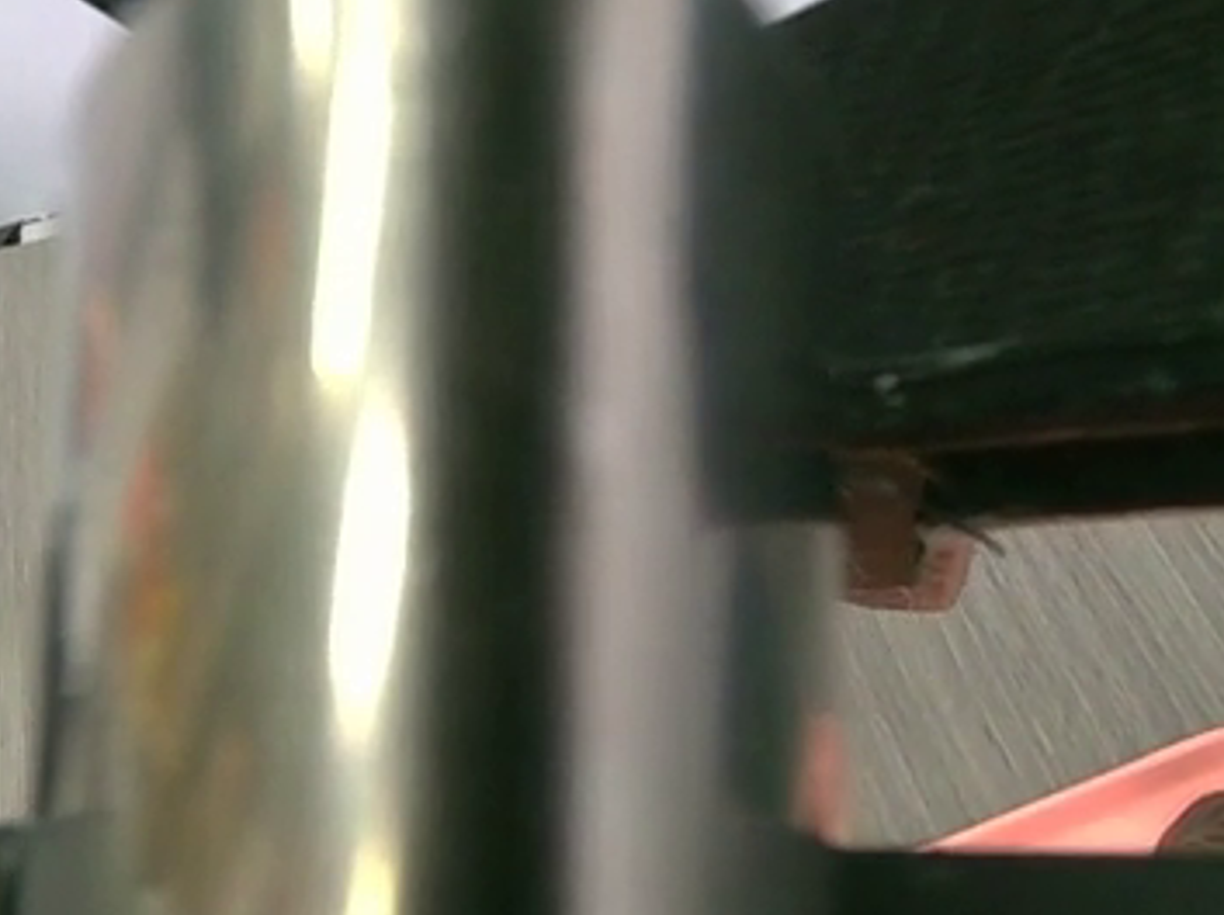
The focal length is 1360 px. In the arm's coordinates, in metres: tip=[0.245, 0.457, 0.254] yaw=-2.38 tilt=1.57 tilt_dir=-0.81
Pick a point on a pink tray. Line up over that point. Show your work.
Pink tray: pixel (1118, 812)
Where the gripper would land: (461, 647)
Offset right in the image: about 0.149 m
Offset up in the image: about 0.082 m, after correcting for the viewing angle (in raw pixels, the point is below the landing spot)
Image right, in the arm's axes = (cos(yaw), sin(yaw)) = (cos(-2.38), sin(-2.38)) = (-0.724, -0.690)
Image up, in the arm's axes = (-sin(yaw), cos(yaw)) = (0.690, -0.724)
Move = offset right * image right + offset up * image up = 0.149 * (-0.724, -0.690) + 0.082 * (0.690, -0.724) = (-0.051, -0.162) m
Target = tip + move = (0.245, 0.457) + (-0.051, -0.162) = (0.194, 0.295) m
Distance to move = sqrt((-0.051)^2 + (-0.162)^2) = 0.170 m
Already lined up (within 0.02 m)? 0.170 >= 0.02, so no
